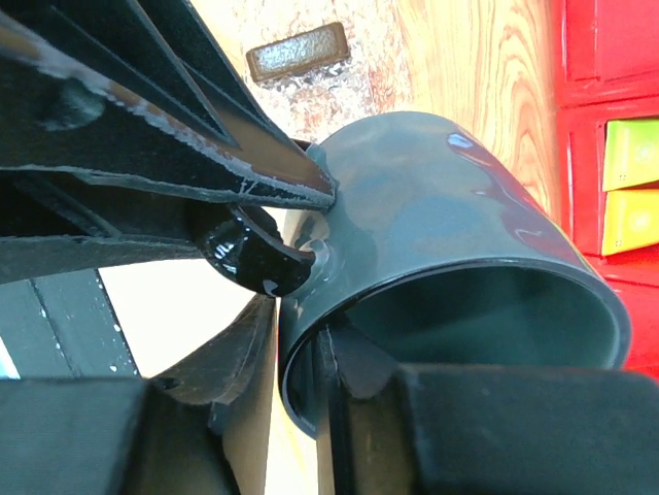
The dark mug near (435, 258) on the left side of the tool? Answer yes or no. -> No
